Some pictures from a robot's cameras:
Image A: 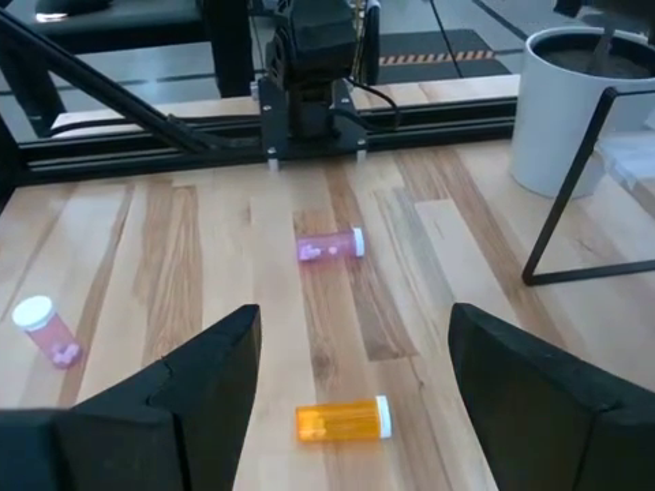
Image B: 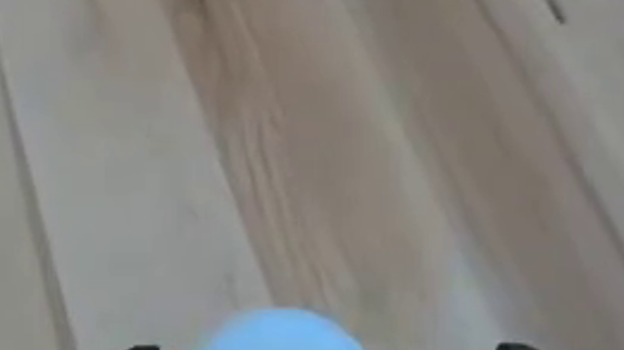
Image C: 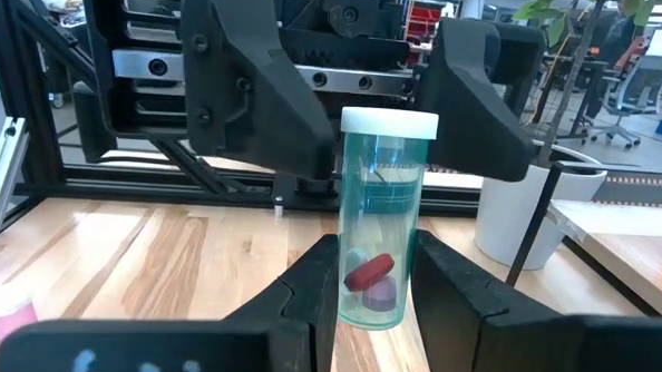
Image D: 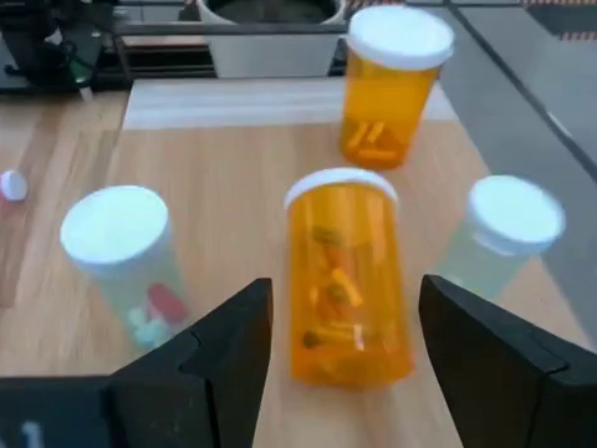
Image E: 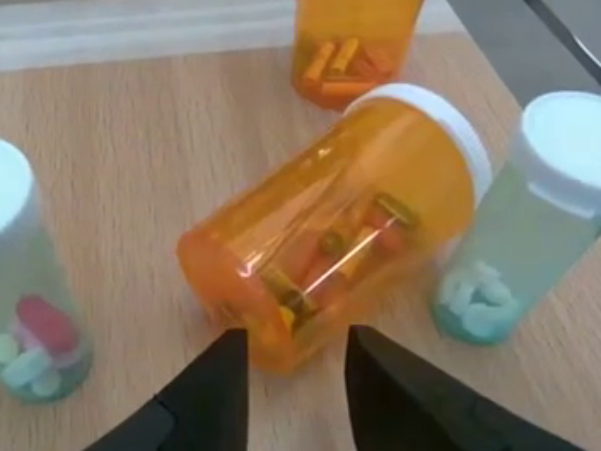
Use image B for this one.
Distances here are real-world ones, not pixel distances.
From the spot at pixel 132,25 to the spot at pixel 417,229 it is 9.1cm.
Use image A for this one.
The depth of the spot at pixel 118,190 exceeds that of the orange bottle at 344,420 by 21.1cm.
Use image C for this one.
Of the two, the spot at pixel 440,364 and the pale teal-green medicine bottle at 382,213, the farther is the pale teal-green medicine bottle at 382,213.
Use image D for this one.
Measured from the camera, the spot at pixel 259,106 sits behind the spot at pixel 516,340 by 16.9cm.
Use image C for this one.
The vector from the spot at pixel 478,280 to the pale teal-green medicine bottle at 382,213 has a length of 3.5cm.
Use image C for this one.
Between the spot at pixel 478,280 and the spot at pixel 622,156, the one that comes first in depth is the spot at pixel 478,280.
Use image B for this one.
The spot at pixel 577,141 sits 19.1cm from the camera.
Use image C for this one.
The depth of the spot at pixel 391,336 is 33.3cm.
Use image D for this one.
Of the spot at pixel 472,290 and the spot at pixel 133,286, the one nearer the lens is the spot at pixel 133,286.
